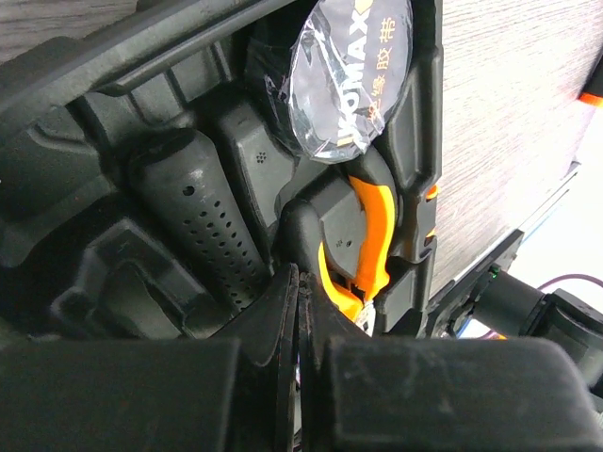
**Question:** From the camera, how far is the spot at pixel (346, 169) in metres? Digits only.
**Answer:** 0.155

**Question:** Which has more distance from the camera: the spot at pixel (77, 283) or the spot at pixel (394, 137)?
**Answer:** spot at pixel (394, 137)

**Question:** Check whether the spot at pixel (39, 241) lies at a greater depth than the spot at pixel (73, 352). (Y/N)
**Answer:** Y

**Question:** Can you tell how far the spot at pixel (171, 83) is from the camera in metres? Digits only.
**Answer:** 0.104

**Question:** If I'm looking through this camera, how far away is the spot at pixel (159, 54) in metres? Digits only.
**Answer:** 0.070

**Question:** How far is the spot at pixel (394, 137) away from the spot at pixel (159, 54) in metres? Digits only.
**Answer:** 0.097

